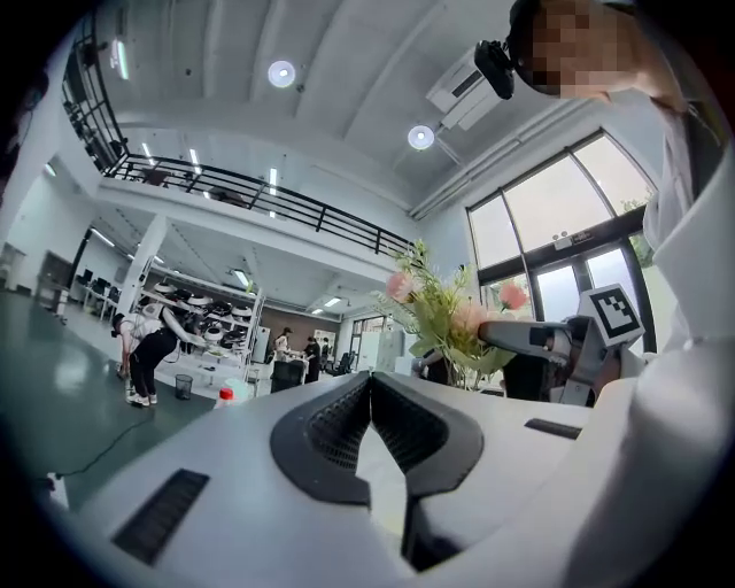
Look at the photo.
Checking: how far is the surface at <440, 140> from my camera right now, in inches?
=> It's about 111.7 in away.
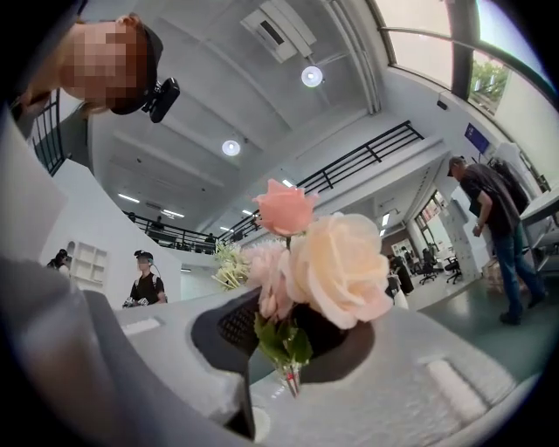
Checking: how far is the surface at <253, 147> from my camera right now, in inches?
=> It's about 199.9 in away.
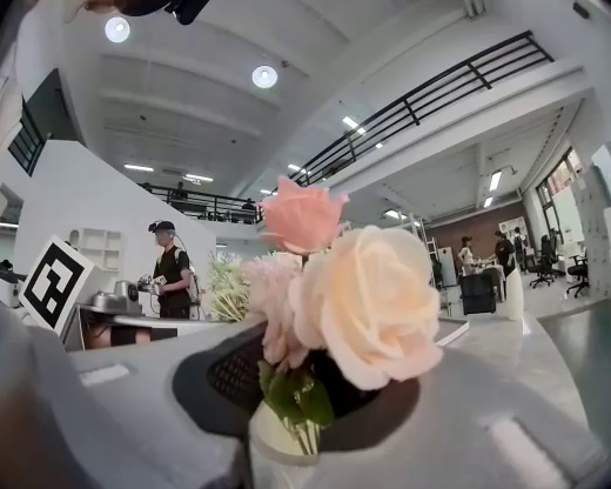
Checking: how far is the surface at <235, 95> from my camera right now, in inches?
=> It's about 165.3 in away.
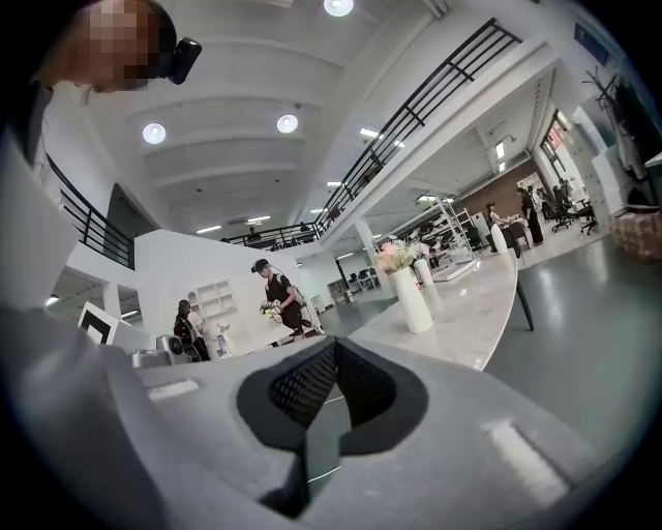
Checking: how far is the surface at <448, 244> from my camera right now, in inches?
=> It's about 105.5 in away.
